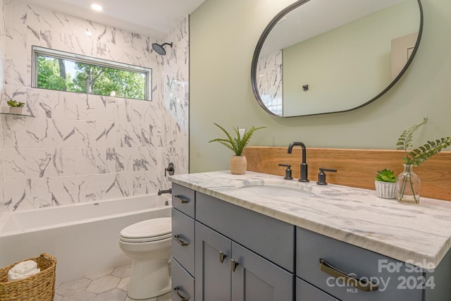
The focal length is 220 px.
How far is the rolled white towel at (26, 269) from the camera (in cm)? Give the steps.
Endpoints: (7, 279), (40, 268)
Real size ≈ 22.0 cm
Size in pixels = √((40 - 7)² + (279 - 268)²) = 35 px
Distance = focal length · real size / size in pixels = 220 · 22.0 / 35 = 138.3 cm
